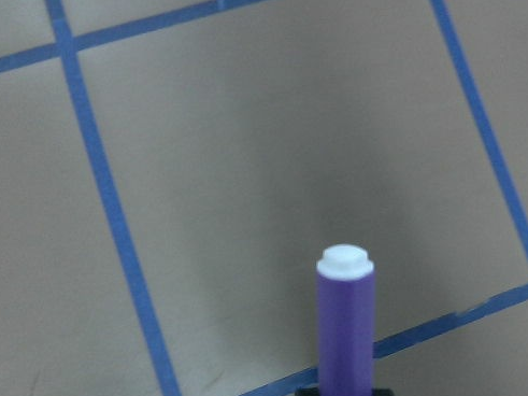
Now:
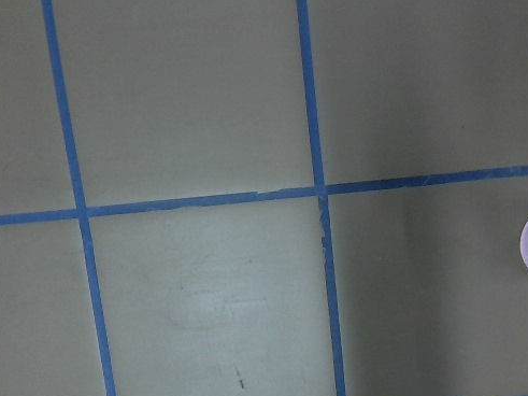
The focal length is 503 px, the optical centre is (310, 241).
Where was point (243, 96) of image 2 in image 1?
[396, 184]
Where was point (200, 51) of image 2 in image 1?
[320, 137]
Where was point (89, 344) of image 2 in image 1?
out of view
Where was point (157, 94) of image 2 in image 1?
[272, 212]
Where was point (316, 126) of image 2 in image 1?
[508, 199]
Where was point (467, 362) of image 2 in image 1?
out of view
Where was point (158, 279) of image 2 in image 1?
out of view
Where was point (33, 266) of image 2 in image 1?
out of view
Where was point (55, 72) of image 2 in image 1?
[108, 219]
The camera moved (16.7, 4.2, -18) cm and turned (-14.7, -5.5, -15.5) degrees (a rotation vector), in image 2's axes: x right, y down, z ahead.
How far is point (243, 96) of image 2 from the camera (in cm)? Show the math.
In image 1: (396, 184)
Lens distortion: small
With the camera's turn undone = (396, 184) rotated by (14.7, 5.5, 15.5) degrees = (485, 80)
Parallax in x = 485 − 243 = 242 px
Pixels from centre = 485 − 310 = 175 px
Depth = (focal length × move right − pixels from centre × move ahead) ÷ parallax = (503 × 16.7 − 175 × (-18)) ÷ 242 = (8400.1 − (-3150)) ÷ 242 = 11550.1 ÷ 242 = 47.7 cm
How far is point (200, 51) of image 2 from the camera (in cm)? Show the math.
In image 1: (320, 137)
Lens distortion: small
With the camera's turn undone = (320, 137) rotated by (14.7, 5.5, 15.5) degrees = (420, 6)
Parallax in x = 420 − 200 = 220 px
Pixels from centre = 420 − 310 = 110 px
Depth = (focal length × move right − pixels from centre × move ahead) ÷ parallax = (503 × 16.7 − 110 × (-18)) ÷ 220 = (8400.1 − (-1980)) ÷ 220 = 10380.1 ÷ 220 = 47.2 cm
